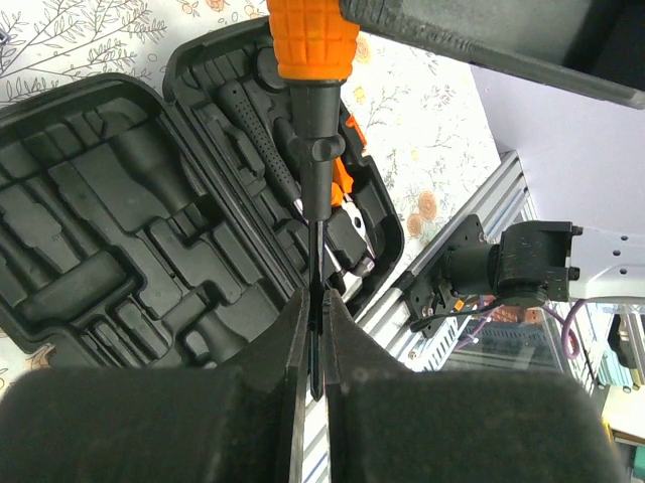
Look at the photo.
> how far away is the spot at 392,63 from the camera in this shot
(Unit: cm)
47.1cm
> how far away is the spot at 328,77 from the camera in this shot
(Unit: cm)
9.9cm
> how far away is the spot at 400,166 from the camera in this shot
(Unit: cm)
46.7cm
